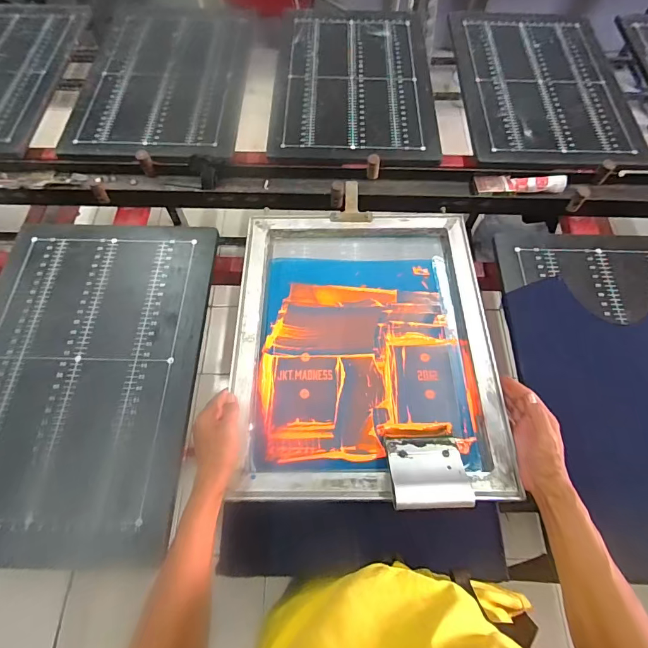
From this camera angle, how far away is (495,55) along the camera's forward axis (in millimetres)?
1028

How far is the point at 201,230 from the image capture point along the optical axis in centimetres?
81.8

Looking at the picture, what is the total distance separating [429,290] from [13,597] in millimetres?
1457

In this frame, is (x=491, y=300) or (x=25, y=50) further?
(x=25, y=50)

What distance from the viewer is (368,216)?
0.782 m

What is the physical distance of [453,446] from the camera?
568 mm

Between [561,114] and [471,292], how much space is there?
57.6 cm

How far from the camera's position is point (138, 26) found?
1086mm

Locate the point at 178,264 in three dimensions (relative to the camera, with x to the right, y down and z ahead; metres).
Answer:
(-0.277, -0.112, 0.769)

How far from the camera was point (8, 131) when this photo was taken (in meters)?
0.915

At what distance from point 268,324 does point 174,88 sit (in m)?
0.701

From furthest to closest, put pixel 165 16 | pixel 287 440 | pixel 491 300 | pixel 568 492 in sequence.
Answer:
pixel 165 16 → pixel 491 300 → pixel 287 440 → pixel 568 492

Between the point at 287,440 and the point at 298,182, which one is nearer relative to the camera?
the point at 287,440

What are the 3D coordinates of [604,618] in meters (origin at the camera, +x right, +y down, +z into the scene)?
(0.291, 0.305, 0.420)

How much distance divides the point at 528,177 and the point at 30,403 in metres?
1.002

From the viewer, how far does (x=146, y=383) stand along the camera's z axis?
0.668m

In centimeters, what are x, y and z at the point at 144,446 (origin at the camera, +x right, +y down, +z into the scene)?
(-27.8, 18.9, 62.5)

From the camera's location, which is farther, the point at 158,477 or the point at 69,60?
the point at 69,60

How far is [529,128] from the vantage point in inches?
36.81

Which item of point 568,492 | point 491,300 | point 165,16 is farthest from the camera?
point 165,16

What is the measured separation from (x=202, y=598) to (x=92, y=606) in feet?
3.361

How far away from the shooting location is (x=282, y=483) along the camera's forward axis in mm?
554

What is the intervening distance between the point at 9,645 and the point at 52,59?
1.596m
